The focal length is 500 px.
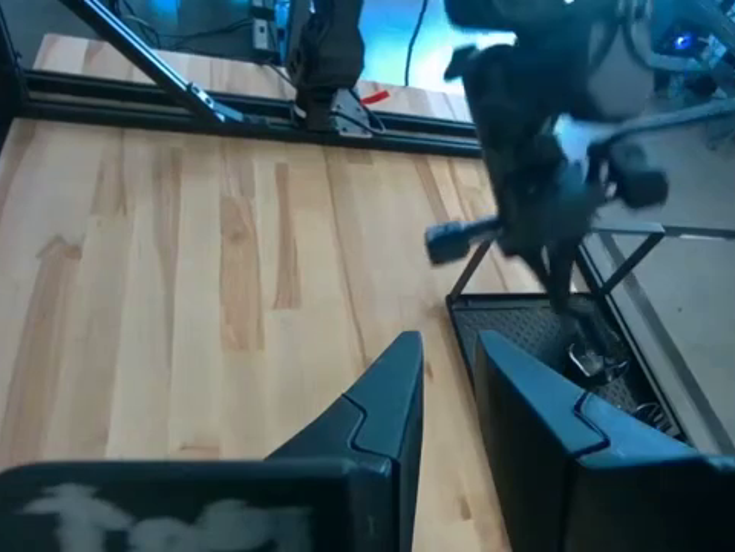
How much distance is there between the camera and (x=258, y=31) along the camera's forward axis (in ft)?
7.235

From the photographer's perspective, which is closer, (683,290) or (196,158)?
(196,158)

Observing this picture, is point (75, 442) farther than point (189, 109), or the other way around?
point (189, 109)

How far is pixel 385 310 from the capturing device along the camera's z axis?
58.3cm

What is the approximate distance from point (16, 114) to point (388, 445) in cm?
74.1

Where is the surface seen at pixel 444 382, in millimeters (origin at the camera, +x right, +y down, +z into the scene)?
(86, 116, 543)

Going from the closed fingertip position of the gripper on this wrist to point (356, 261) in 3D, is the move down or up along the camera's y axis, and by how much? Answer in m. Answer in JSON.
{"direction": "up", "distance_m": 0.036}

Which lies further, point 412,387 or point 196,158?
point 196,158

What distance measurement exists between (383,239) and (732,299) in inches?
86.05

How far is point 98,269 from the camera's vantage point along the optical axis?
0.535m

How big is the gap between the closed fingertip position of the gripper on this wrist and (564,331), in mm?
563

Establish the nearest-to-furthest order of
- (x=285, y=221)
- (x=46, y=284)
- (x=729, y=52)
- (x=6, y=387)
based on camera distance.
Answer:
(x=6, y=387) < (x=46, y=284) < (x=285, y=221) < (x=729, y=52)

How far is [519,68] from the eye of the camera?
31.3 cm

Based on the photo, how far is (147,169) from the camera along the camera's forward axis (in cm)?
63.4

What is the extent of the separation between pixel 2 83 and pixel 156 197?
0.208m

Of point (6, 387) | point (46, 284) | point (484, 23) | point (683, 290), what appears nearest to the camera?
point (484, 23)

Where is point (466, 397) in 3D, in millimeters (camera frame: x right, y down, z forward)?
(108, 132, 537)

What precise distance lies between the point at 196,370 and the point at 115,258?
0.157m

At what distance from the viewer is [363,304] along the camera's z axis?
22.94 inches

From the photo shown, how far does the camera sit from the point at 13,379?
0.452m

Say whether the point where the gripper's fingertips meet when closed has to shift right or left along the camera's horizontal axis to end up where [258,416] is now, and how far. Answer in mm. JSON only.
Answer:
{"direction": "left", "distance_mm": 121}

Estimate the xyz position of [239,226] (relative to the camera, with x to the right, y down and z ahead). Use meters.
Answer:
(-0.151, -0.059, 0.612)

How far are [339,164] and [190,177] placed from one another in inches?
7.85

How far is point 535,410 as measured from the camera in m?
0.070

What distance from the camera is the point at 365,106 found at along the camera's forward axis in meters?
0.770

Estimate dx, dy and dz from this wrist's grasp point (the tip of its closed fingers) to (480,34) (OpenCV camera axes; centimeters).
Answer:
(6.2, -19.4, 24.8)

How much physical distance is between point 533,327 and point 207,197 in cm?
43.4
